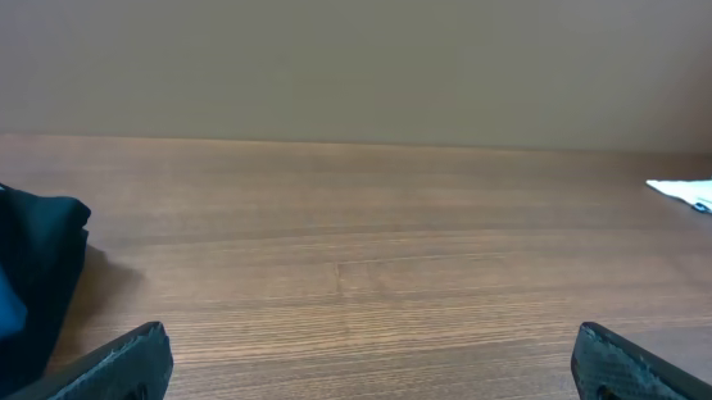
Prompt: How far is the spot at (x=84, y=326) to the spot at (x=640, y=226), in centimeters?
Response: They're about 58.5 centimeters apart.

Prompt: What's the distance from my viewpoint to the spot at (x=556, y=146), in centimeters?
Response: 69.1 centimeters or so.

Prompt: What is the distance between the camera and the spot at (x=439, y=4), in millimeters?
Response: Close to 542 millimeters.

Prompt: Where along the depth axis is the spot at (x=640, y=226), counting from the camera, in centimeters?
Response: It's roughly 50.0 centimeters from the lens.

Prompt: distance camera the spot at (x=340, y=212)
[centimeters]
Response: Approximately 46.4 centimeters.

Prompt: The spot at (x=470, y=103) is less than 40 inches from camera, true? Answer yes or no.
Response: yes

